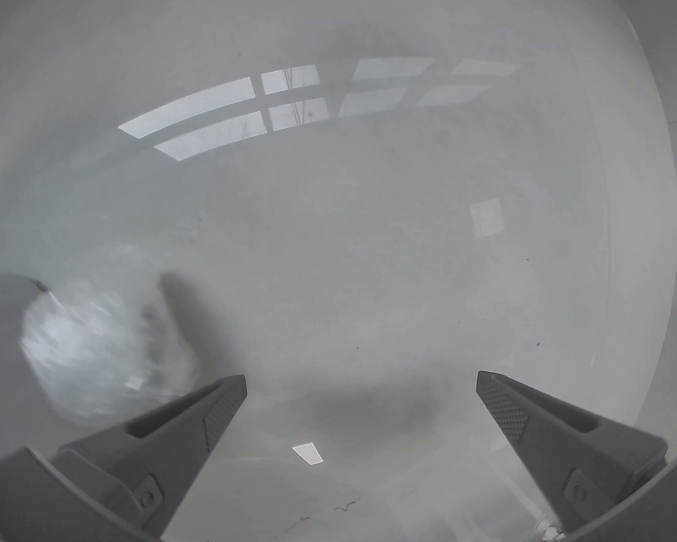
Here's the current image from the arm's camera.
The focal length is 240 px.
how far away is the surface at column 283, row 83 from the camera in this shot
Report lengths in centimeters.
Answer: Its depth is about 11.1 centimeters.
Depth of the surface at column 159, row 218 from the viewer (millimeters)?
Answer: 116 millimeters from the camera.
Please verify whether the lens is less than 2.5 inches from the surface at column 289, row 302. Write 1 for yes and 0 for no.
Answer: 0
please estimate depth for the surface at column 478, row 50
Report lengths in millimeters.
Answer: Looks like 119 millimeters.
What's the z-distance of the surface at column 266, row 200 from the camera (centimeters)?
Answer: The camera is 12.3 centimeters from the surface at column 266, row 200.
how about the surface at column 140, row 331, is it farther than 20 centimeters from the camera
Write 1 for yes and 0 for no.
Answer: 0
